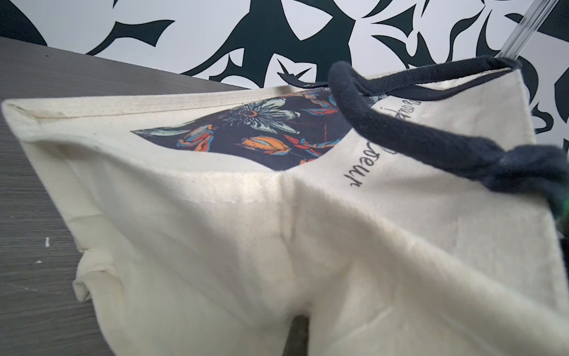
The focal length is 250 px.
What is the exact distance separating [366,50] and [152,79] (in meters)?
0.475

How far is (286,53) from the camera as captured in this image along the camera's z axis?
579mm

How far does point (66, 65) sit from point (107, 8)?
0.120 m

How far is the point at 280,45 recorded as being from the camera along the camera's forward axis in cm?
56.6

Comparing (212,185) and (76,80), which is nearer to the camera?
(212,185)

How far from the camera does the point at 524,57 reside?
663 mm

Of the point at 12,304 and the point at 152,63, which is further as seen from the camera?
the point at 152,63

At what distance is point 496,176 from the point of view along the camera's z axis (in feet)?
0.202

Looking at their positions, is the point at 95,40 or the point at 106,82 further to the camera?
the point at 95,40

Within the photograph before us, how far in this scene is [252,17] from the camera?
1.719 feet

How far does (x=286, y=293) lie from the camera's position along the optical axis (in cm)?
8.4

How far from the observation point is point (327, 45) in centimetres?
58.8

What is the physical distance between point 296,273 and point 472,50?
87.9cm

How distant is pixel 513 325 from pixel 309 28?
0.612 meters

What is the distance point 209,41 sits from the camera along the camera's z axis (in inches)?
21.03

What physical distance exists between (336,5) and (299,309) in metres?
0.608

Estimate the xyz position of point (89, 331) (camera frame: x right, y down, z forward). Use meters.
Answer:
(-0.137, 0.102, 0.187)

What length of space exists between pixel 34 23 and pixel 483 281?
0.669 m

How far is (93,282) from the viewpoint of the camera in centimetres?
18.6

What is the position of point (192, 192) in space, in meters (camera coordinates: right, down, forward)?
(-0.029, 0.004, 0.084)

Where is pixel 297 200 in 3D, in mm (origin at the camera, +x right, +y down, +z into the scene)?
(4, 7, 77)

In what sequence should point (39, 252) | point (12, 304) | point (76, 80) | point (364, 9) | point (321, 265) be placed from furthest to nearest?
point (364, 9)
point (76, 80)
point (39, 252)
point (12, 304)
point (321, 265)

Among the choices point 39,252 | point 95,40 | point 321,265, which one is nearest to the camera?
point 321,265
